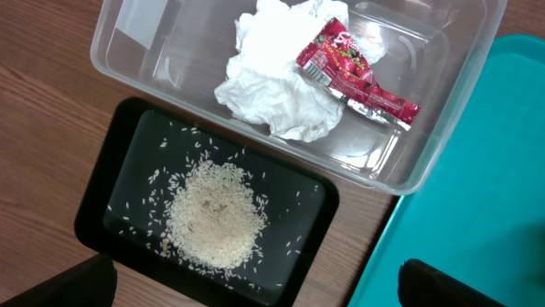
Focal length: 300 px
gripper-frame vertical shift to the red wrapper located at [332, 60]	35 mm up
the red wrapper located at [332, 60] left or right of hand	right
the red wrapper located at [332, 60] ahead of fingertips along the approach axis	260 mm
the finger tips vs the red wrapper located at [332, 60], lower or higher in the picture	lower
